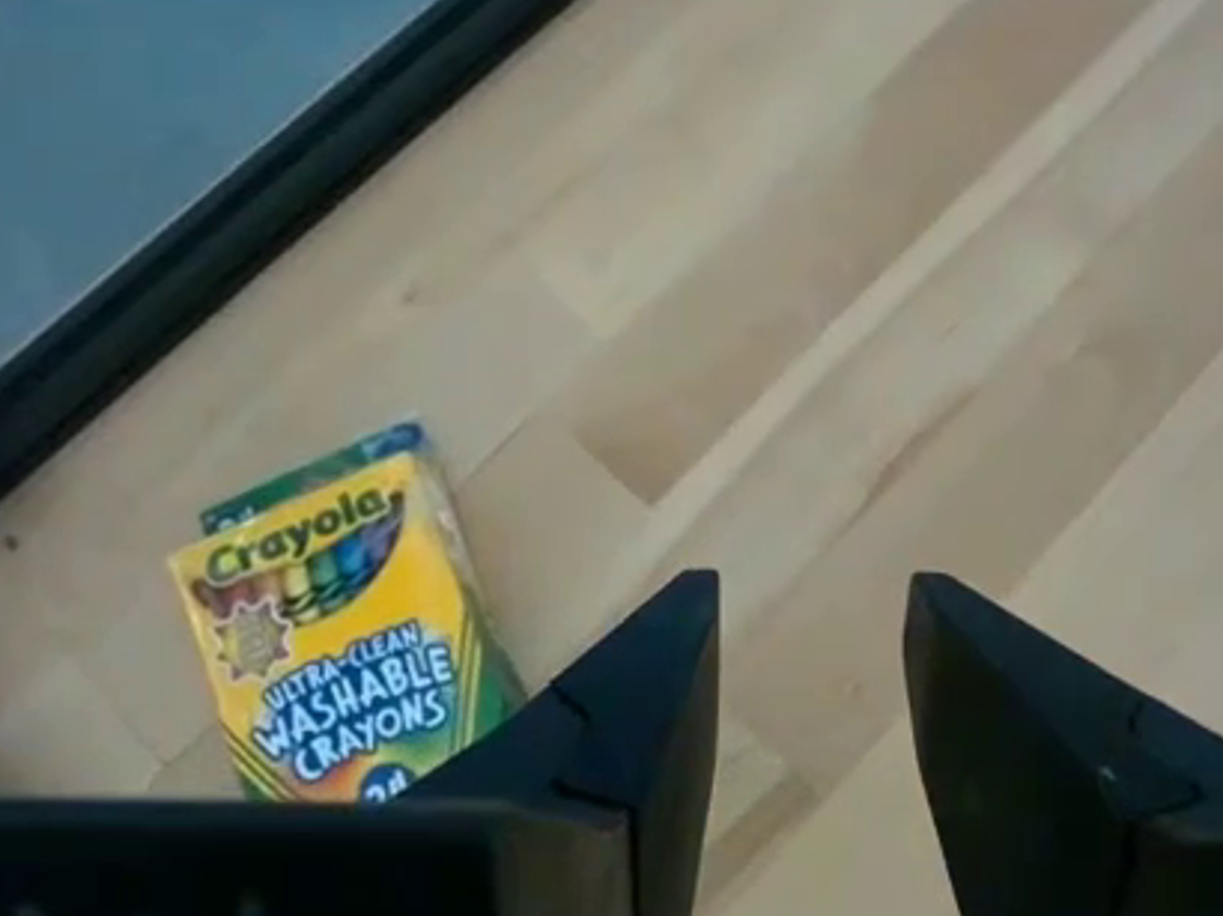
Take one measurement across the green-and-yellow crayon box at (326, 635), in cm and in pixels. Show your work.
Physical size ~ 7.0 cm
Edge pixels: (210, 681), (466, 582)
Size in the image = sqrt((466 - 210)**2 + (681 - 582)**2) = 274 px
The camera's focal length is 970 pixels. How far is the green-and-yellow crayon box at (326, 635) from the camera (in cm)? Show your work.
Distance from the camera = focal length * physical size / size in the image = 970 * 7.0 / 274 = 24.8 cm
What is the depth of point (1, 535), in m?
0.288
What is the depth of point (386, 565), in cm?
25.6
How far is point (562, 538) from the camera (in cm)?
28.9
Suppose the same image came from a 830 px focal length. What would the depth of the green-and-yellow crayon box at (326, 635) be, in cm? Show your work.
Distance from the camera = focal length * physical size / size in the image = 830 * 7.0 / 274 = 21.2 cm
